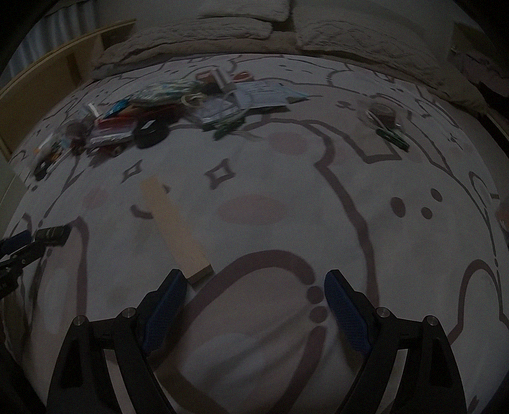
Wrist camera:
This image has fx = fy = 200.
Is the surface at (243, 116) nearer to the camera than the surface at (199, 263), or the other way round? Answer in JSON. {"estimate": "surface at (199, 263)"}
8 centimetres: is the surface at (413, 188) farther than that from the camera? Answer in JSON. {"estimate": true}
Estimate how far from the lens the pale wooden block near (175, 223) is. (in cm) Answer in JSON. {"estimate_cm": 12.4}
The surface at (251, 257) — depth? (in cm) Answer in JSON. {"estimate_cm": 12.2}
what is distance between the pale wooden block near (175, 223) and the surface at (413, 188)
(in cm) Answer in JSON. {"estimate_cm": 22.4}
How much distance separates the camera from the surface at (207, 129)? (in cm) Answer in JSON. {"estimate_cm": 21.2}
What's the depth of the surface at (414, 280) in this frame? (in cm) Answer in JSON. {"estimate_cm": 10.5}
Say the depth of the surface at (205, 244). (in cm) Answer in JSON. {"estimate_cm": 12.8}
